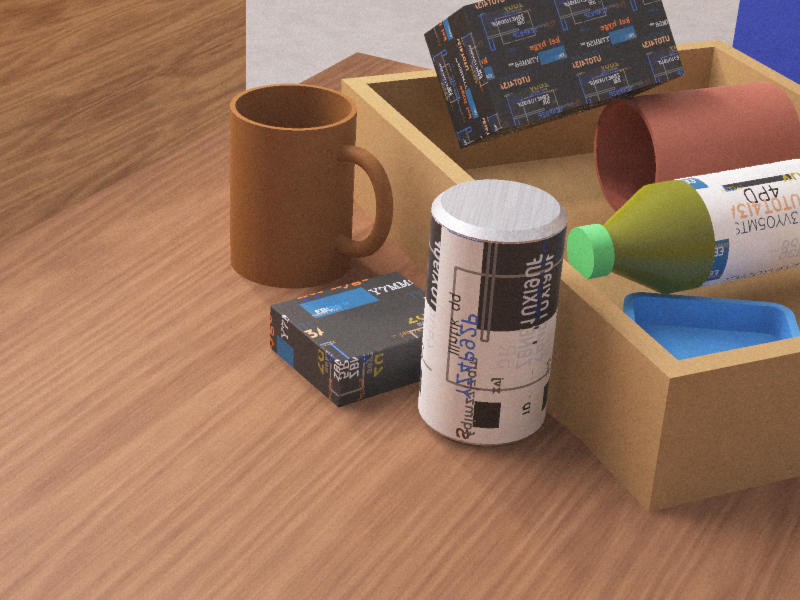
Q1. Report the point-to-point distance between the box at (546, 60) and the mug at (691, 135).
A1. 10.8 cm

Q2. depth of the can at (490, 311)
A2. 72.5 cm

Q3. Could you tell me how far apart the can at (490, 311) and the surface at (526, 415) really are?
A3. 6.7 cm

